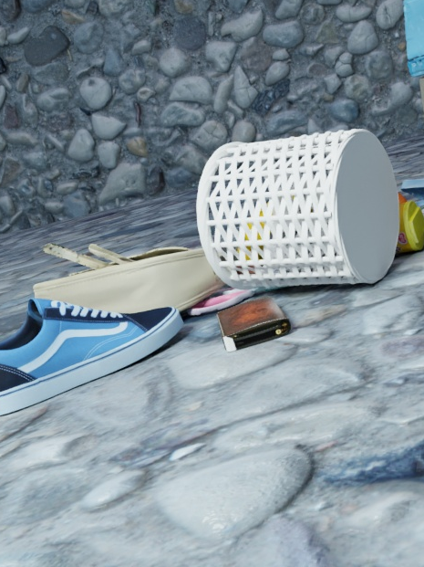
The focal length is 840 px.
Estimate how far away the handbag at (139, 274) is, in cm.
111.6
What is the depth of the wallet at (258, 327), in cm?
92.7
